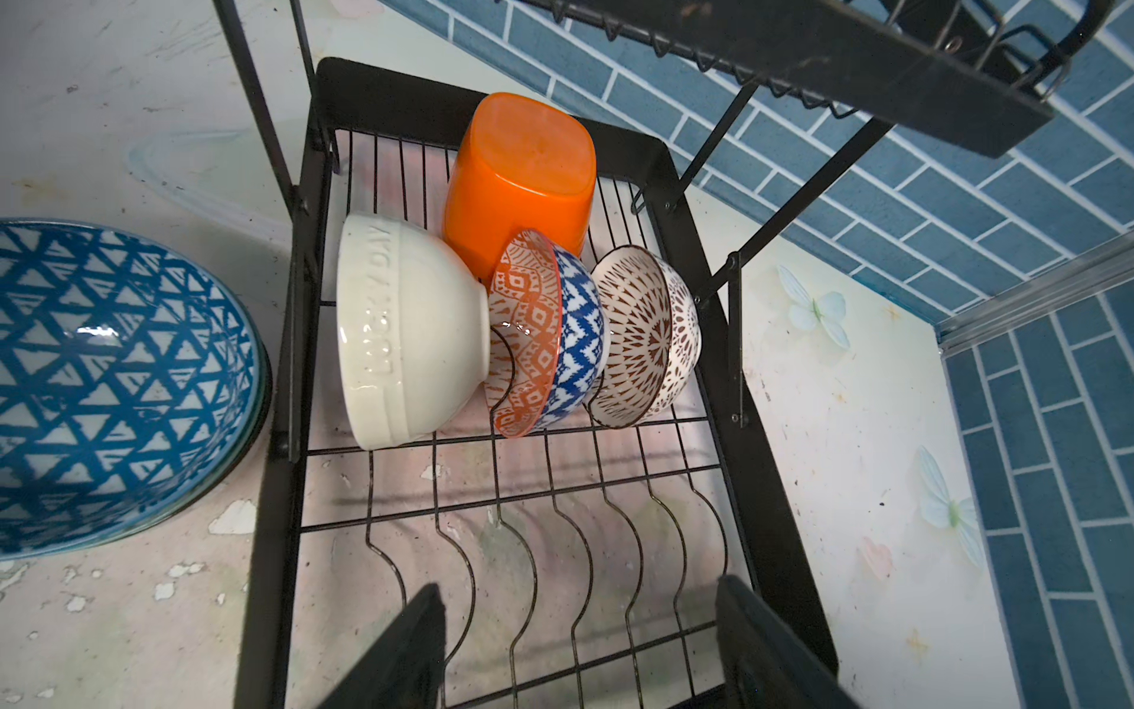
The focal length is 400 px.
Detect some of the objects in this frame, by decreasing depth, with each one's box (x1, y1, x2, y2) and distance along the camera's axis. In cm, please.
- brown patterned white bowl: [589, 246, 701, 428], 25.3 cm
- orange plastic cup: [443, 93, 596, 283], 24.5 cm
- orange patterned bowl: [485, 230, 562, 438], 22.6 cm
- blue patterned bowl: [535, 245, 609, 428], 20.5 cm
- cream ceramic bowl: [337, 214, 490, 450], 16.9 cm
- black metal dish rack: [214, 0, 1113, 708], 11.5 cm

